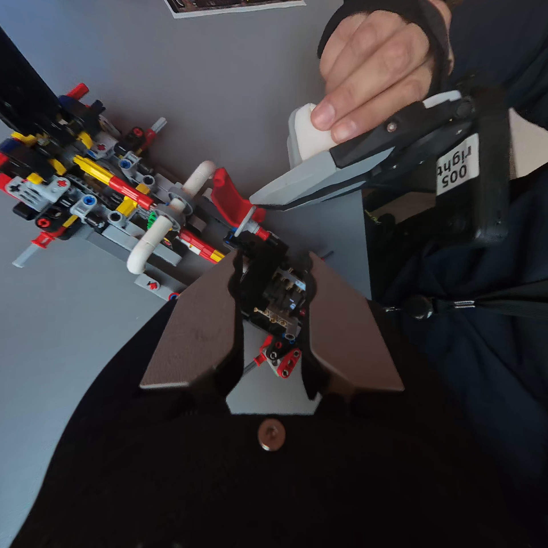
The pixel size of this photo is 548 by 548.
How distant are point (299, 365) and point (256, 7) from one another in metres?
0.36

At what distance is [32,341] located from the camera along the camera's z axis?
0.14 meters

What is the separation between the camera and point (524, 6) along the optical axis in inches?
8.69

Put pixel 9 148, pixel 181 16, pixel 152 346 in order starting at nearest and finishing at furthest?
pixel 152 346 → pixel 9 148 → pixel 181 16

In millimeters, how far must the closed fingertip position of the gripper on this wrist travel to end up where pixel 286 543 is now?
129

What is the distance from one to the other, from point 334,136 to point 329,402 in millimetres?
157

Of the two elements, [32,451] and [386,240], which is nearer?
[32,451]

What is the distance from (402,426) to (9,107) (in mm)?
190

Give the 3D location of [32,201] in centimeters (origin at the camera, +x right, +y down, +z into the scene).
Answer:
(-13.3, -4.0, 12.7)

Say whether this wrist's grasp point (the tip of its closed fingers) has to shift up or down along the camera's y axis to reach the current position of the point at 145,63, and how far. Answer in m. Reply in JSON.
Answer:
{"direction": "up", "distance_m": 0.159}

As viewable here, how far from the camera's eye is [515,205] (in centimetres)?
23.7

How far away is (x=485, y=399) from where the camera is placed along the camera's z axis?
0.21 metres

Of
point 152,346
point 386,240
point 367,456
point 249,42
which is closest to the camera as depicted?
point 367,456

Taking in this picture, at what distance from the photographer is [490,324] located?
219 millimetres

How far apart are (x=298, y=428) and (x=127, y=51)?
0.923 ft

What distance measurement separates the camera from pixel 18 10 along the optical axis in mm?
162

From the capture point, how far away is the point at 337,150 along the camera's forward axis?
14.6cm

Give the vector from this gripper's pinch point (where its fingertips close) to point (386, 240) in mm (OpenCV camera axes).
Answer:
(190, -42, 238)

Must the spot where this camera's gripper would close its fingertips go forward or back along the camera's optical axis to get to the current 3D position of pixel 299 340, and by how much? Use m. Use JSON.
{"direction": "forward", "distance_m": 0.020}

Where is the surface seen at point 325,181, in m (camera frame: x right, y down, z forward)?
(0.035, -0.064, 0.159)

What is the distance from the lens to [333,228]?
0.24m

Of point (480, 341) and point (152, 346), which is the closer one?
point (152, 346)

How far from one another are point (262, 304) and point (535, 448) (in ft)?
0.86

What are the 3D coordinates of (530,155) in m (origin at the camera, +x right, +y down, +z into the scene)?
(1.001, -0.464, 0.899)

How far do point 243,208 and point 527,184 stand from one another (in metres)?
0.31

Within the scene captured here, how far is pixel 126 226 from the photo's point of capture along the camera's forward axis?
142 mm

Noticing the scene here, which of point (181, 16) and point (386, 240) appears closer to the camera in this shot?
point (181, 16)
